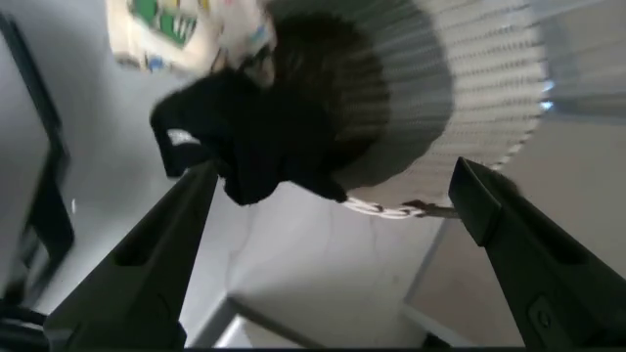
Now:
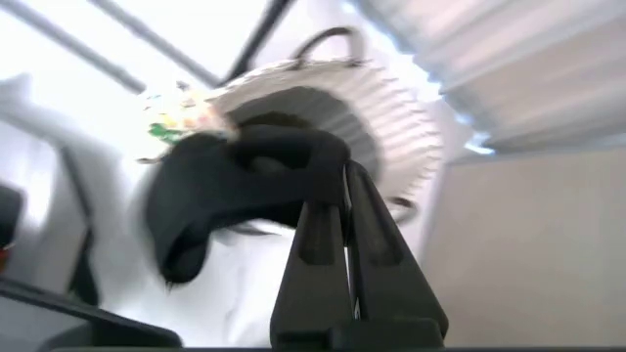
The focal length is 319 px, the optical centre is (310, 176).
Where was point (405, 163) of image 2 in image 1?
[488, 116]
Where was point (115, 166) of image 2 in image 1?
[103, 61]
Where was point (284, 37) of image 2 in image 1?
out of view
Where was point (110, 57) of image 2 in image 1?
out of view
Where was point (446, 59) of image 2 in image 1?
out of view
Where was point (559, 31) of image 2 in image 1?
out of view
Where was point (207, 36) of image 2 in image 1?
out of view
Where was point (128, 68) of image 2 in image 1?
out of view
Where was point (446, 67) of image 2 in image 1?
out of view
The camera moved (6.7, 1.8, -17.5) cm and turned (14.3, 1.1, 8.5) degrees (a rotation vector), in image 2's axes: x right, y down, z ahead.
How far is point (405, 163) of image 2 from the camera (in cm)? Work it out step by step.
Match in image 1: (488, 116)
Lens distortion: small
Without the rotation = (488, 116) rotated by (-14.3, -1.1, -8.5) degrees = (471, 172)
Parallax in x = 471 - 405 = 66 px
Pixels from centre = 471 - 310 = 161 px
Depth = (focal length × move right - pixels from centre × move ahead) / parallax = (319 × 6.7 - 161 × (-17.5)) / 66 = (2137.3 - (-2817.5)) / 66 = 4954.8 / 66 = 75.1 cm
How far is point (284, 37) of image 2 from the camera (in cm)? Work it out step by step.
Match in image 1: out of view, so can't triangulate
Depth by eye ≈ 107.8 cm
